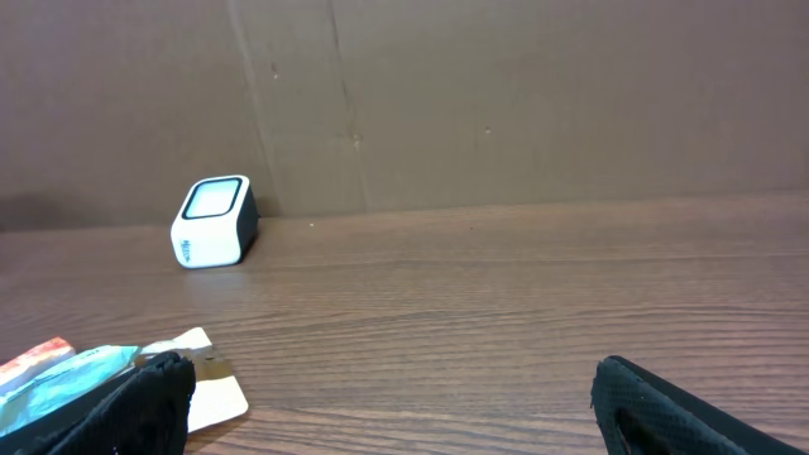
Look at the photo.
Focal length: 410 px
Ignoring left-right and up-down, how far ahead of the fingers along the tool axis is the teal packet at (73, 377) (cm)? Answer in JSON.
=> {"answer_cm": 16.2}
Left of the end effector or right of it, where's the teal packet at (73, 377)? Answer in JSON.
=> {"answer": "left"}
